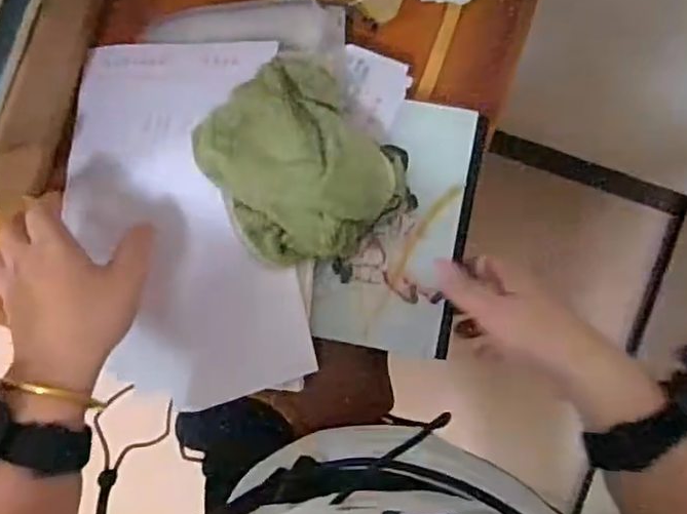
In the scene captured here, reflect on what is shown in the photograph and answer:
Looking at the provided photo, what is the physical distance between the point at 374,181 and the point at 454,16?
17.8 centimetres

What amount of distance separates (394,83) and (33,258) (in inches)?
11.50

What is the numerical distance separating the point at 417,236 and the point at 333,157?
0.312ft

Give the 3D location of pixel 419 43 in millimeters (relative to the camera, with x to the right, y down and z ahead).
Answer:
(64, -179, 547)

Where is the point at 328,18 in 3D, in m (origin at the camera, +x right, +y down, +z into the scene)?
(-0.012, -0.188, 0.515)

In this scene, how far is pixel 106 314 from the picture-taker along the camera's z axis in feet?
1.314

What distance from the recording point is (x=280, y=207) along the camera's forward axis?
0.468 meters

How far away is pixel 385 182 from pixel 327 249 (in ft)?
0.219

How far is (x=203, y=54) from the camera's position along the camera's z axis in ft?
1.697

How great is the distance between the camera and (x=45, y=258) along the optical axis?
0.424 m

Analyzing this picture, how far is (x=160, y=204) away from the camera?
0.512 metres

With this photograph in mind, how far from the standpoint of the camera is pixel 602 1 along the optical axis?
1.037 metres

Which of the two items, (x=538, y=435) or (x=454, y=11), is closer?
(x=538, y=435)

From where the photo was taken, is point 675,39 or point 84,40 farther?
point 675,39

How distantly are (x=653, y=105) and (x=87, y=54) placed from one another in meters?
0.835

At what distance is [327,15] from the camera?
51.6 centimetres

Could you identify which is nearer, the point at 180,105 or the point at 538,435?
the point at 538,435

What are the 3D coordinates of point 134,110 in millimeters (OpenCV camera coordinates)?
(-168, -118, 525)

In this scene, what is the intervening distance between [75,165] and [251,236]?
0.170 metres

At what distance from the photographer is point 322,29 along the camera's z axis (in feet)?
1.684

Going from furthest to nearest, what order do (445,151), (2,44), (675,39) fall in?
(675,39)
(445,151)
(2,44)

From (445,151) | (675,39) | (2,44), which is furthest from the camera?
(675,39)

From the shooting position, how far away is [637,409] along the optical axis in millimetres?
402
